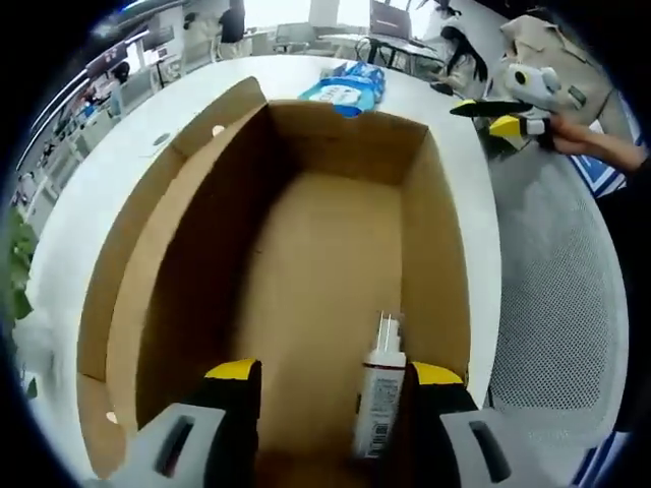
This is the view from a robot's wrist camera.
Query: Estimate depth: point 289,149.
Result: Around 197 mm
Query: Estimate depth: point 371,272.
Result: Around 185 mm
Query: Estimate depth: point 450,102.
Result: Around 436 mm
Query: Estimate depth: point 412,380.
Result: Around 89 mm
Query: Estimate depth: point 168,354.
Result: Around 85 mm
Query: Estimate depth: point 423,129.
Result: Around 155 mm
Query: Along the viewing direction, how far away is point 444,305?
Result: Around 114 mm
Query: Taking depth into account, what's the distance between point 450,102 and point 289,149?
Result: Around 593 mm
